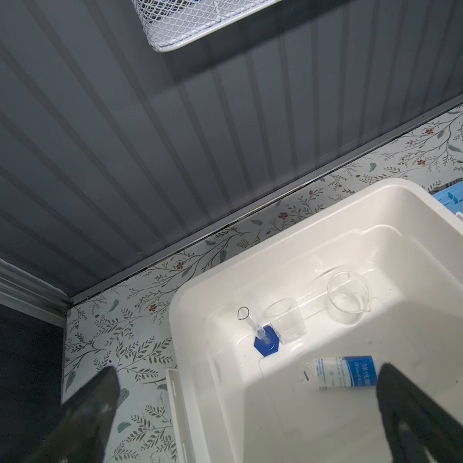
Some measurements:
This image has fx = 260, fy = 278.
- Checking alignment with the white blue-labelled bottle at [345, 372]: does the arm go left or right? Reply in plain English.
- With respect to the fingers, the white blue-labelled bottle at [345, 372] is located on the right.
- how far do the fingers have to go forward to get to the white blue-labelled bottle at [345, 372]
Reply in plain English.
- The forward offset of the white blue-labelled bottle at [345, 372] from the gripper's fingertips along the tool axis is 6.6 inches.
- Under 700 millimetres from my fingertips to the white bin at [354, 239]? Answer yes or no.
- yes
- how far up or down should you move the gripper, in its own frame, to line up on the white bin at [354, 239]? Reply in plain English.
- The up/down move of the end effector in its own frame that lines it up with the white bin at [354, 239] is 3.5 inches down.
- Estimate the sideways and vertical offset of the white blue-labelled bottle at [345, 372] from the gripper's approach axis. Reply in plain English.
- To line the gripper up with the white blue-labelled bottle at [345, 372] in its own frame, it should move 5.3 inches to the right and 8.9 inches down.
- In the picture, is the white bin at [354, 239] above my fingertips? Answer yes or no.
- Yes.
